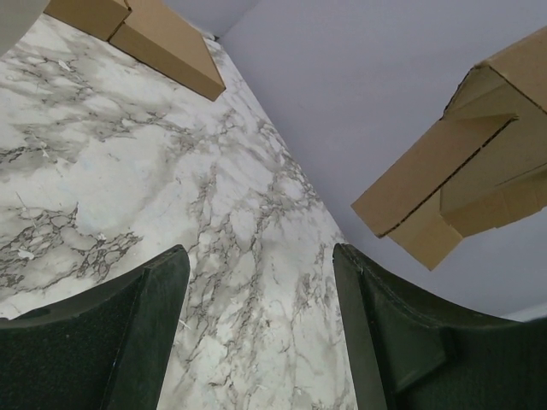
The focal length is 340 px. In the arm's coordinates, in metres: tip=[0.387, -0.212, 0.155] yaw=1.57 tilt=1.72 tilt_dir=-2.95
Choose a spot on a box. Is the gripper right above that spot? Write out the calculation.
Box: pixel (145, 29)
Going straight down, the gripper lands at: (85, 360)
Error right in the image ≈ -0.129 m (as if seen from straight overhead; perspective puts the point's pixel right of the landing spot)
Error up in the image ≈ 0.367 m
Image right, in the arm's axes = (cos(yaw), sin(yaw)) = (cos(1.57), sin(1.57)) = (0.001, 1.000)
Image up, in the arm's axes = (-sin(yaw), cos(yaw)) = (-1.000, 0.001)
Move = error right × image right + error up × image up = -0.129 × (0.001, 1.000) + 0.367 × (-1.000, 0.001) = (-0.367, -0.129) m
Goal = tip + move = (0.387, -0.212) + (-0.367, -0.129) = (0.020, -0.341) m
Distance to move = √((-0.367)² + (-0.129)²) = 0.389 m
Lined up (within 0.02 m)? 0.389 ≥ 0.02, so no
